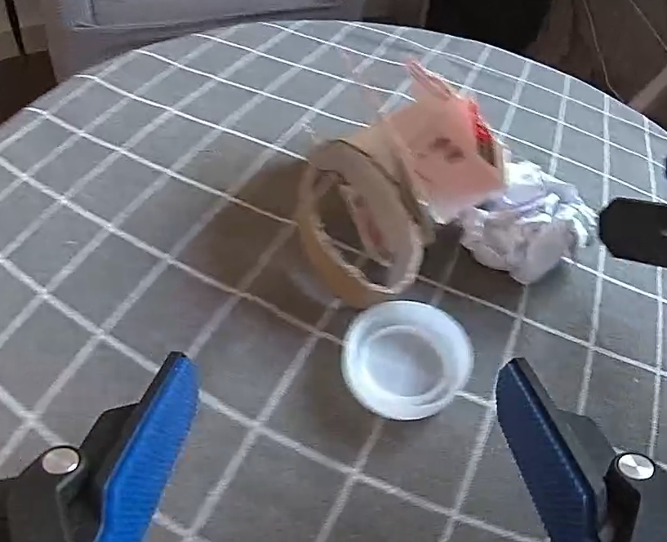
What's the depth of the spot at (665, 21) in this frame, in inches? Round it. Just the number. 39
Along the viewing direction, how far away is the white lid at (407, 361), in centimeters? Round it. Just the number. 16
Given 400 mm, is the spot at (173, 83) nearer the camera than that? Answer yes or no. Yes
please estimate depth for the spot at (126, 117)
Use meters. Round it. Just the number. 0.24
